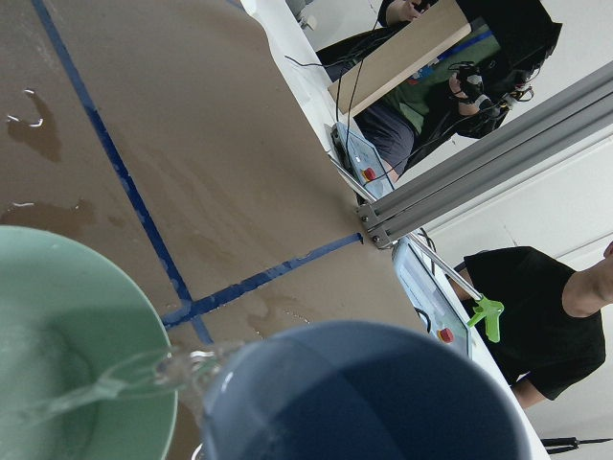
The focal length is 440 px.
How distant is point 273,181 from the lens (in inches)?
18.73

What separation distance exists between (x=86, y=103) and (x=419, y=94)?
4.523 ft

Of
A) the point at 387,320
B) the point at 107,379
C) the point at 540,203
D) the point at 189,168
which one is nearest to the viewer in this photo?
the point at 107,379

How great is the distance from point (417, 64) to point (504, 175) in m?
0.77

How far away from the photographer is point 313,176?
57.4 cm

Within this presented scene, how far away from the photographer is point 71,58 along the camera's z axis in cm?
31.6

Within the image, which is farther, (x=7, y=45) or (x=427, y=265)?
(x=427, y=265)

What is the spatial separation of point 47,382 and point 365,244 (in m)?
0.45

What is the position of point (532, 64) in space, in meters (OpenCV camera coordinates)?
(0.556, -0.406, 1.095)

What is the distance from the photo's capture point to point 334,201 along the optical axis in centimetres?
59.1

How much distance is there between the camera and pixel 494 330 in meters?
1.14

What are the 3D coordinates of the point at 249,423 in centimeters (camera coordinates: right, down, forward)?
(-2.6, 8.7, 19.7)

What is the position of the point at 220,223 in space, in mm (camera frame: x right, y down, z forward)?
(-71, -4, 363)

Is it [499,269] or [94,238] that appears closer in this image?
[94,238]

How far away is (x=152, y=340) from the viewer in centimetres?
20.8

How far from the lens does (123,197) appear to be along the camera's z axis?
291 mm

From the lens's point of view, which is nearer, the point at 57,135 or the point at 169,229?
the point at 57,135

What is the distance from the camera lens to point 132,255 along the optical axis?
27.4cm

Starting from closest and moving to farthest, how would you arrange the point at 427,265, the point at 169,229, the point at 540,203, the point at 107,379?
1. the point at 107,379
2. the point at 169,229
3. the point at 427,265
4. the point at 540,203

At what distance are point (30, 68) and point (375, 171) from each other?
0.92 m

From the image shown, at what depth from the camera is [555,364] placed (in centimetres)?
138.5

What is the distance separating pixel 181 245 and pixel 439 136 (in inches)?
57.83

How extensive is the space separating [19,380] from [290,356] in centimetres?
11.8
